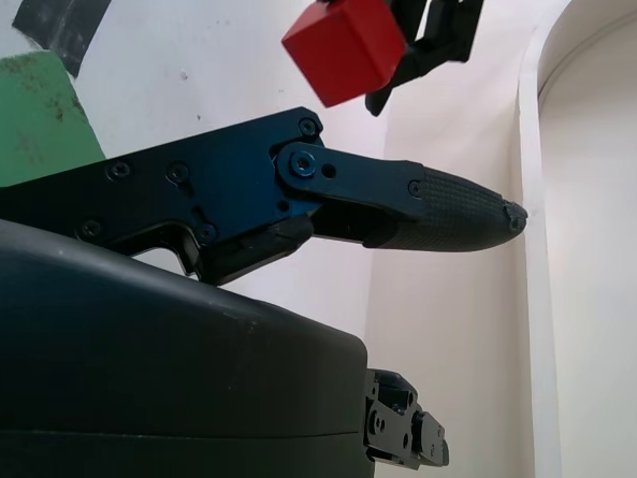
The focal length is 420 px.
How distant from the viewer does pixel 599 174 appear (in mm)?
698

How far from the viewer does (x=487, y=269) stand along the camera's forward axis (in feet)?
2.145

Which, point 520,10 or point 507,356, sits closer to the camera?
point 507,356

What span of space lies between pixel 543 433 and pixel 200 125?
472 millimetres

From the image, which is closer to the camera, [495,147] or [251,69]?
[251,69]

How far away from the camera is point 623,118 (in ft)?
2.356

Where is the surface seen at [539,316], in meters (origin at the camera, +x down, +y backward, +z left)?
(0.096, -0.515, -0.276)

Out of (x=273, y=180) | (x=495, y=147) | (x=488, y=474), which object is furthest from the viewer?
(x=495, y=147)

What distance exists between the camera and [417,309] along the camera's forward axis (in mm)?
668

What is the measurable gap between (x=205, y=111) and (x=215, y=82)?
2.5 cm

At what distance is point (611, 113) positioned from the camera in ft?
2.398

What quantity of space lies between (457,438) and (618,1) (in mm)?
815

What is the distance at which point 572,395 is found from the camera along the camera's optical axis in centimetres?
59.1

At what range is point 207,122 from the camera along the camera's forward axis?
0.274m

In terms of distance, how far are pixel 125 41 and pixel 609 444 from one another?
70.4cm

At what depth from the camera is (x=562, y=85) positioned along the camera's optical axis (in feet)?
2.614

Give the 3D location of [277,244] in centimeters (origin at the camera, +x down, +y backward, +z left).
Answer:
(0.1, -8.6, 0.8)
